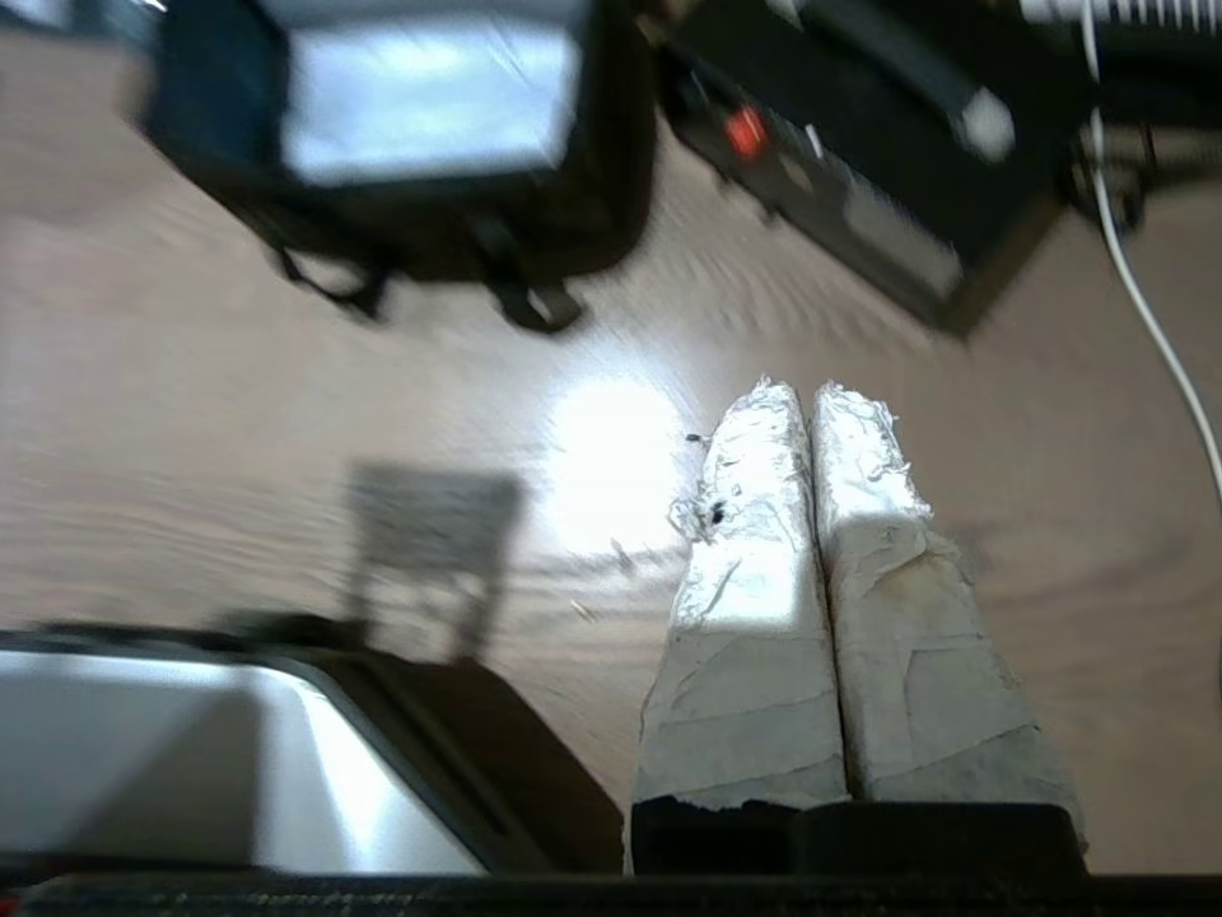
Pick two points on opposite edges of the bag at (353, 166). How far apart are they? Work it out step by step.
Physical size: about 34.2 cm
Edges: (176, 166), (652, 166)
Apparent size = 652 - 176 = 476 px
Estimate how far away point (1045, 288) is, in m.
0.679
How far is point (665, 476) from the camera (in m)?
0.658
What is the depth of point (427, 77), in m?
0.690
